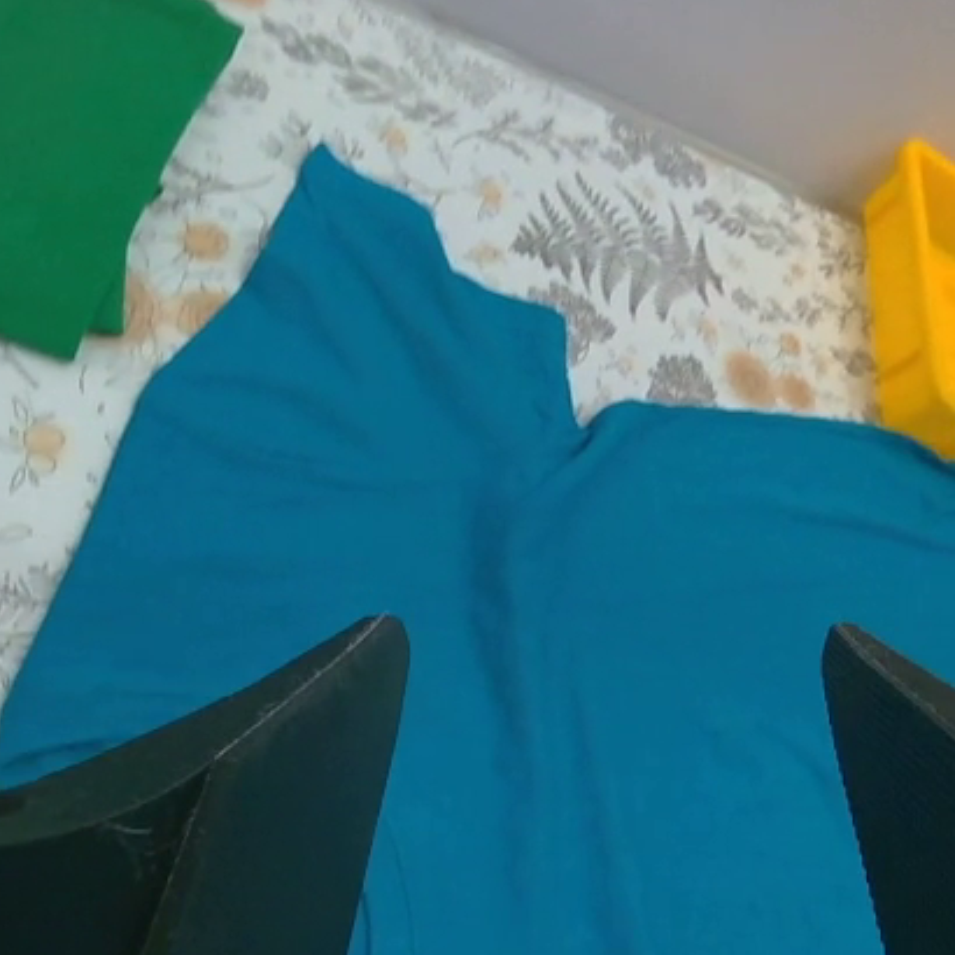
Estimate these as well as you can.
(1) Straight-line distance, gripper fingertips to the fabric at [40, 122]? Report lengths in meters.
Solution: Close to 0.357 m.
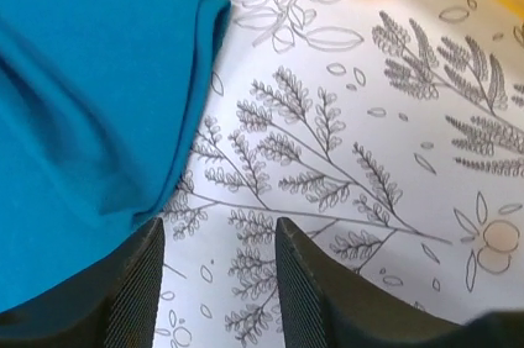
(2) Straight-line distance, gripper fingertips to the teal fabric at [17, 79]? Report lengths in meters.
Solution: Close to 0.137 m.
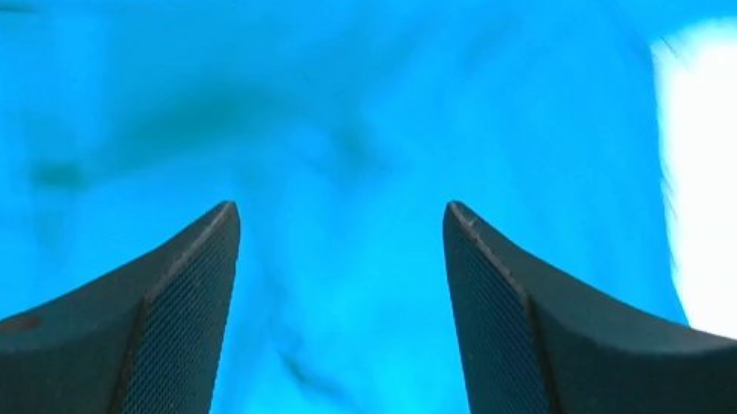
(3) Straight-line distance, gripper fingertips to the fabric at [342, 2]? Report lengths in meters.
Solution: Close to 0.159 m.
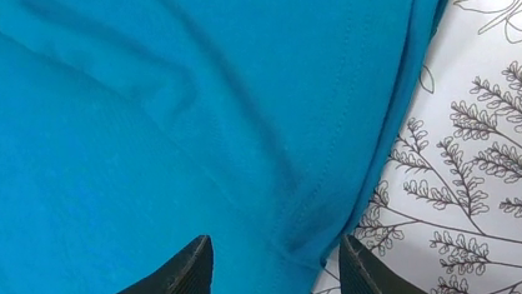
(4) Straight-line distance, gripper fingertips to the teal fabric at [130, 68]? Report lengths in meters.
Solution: Close to 0.111 m.
